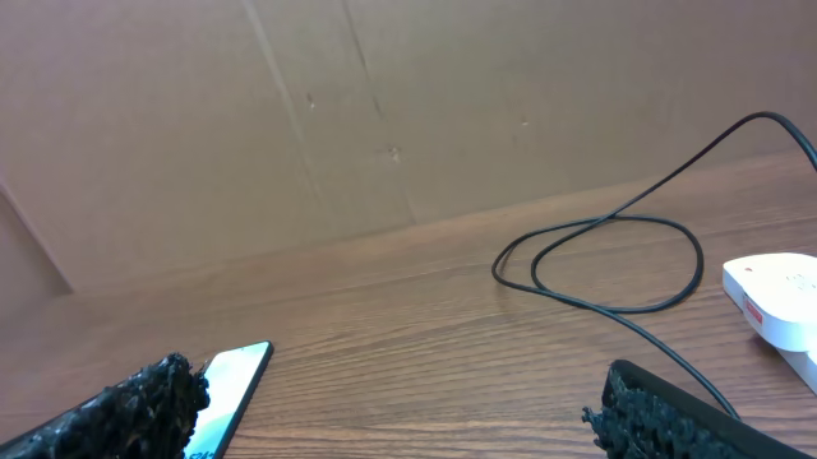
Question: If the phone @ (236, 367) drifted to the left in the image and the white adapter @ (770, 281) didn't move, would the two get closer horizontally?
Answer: No.

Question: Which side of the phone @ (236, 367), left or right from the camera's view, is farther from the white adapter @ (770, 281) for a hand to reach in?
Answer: Left.

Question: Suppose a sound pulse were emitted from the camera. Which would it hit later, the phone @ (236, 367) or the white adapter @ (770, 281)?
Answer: The phone.

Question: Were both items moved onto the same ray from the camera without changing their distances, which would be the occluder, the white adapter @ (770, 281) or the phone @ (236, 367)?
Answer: The white adapter.

